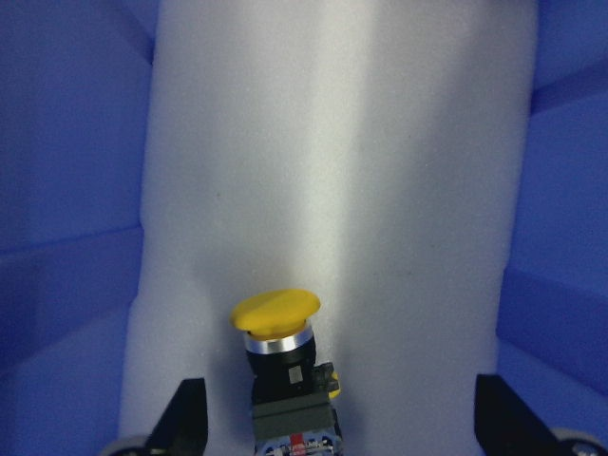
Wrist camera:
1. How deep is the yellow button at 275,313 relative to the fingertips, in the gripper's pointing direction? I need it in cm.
About 1.9cm
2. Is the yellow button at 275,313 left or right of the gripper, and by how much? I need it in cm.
Left by 2.4cm
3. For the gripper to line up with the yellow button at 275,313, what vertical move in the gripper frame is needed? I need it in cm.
Up by 2.1cm
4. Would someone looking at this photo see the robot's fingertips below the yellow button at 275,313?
Yes
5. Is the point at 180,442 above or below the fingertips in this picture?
Below
